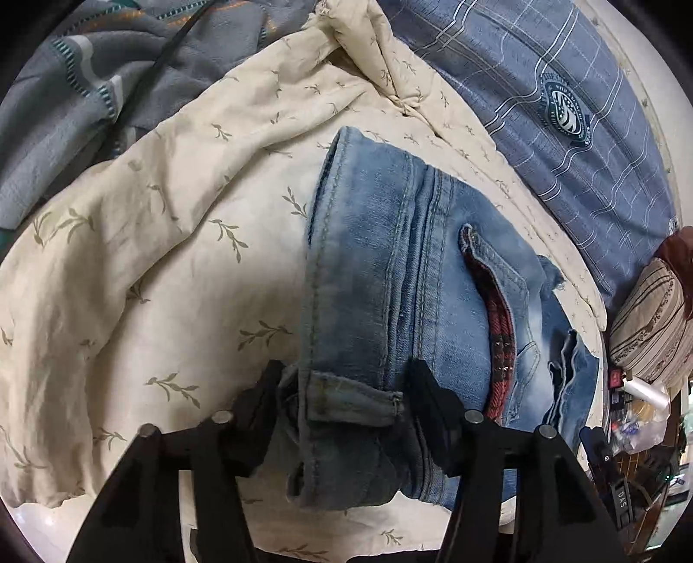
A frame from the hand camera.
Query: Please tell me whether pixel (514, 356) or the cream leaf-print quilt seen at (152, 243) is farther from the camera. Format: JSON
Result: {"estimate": "pixel (514, 356)"}
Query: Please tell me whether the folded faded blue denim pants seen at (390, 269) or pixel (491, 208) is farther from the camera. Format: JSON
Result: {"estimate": "pixel (491, 208)"}
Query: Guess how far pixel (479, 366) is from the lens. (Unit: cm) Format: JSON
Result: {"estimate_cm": 11.6}
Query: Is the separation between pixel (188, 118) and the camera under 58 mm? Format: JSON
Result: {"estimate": false}
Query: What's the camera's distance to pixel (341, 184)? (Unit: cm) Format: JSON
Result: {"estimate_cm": 9.7}
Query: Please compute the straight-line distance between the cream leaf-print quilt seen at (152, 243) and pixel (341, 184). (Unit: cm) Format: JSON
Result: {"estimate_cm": 8.1}
